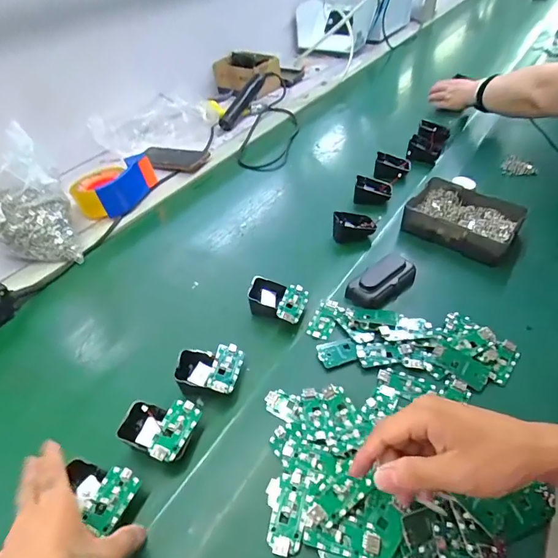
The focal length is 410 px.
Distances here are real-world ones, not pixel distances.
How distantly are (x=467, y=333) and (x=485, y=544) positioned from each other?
0.227m

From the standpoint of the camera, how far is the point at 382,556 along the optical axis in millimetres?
343

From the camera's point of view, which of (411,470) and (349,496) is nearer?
(411,470)

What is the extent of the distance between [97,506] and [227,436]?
0.135 meters

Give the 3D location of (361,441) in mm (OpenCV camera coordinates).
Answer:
(80, 158, 399)

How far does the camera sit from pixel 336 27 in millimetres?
1291

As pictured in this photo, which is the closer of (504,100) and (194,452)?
(194,452)

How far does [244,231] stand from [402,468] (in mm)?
495

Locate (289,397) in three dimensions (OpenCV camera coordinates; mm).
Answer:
(11, 132, 456)

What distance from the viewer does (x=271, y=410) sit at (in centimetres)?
44.7

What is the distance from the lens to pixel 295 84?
121.2 centimetres

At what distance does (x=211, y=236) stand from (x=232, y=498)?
42.7 centimetres

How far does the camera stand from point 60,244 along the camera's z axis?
0.656 m

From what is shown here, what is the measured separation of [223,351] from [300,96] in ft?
3.089

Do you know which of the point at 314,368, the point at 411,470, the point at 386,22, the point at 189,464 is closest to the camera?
the point at 411,470

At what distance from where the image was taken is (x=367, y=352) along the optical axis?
492 millimetres

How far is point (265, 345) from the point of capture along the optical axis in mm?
519

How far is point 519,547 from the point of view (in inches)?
13.68

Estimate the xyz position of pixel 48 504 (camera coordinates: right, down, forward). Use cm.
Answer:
(-17.5, 17.1, 31.1)

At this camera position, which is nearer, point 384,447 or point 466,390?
point 384,447

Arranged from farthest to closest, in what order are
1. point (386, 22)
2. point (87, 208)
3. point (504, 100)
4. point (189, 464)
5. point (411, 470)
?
point (386, 22)
point (504, 100)
point (87, 208)
point (189, 464)
point (411, 470)

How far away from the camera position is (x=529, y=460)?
0.920ft

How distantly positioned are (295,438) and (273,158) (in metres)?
0.650
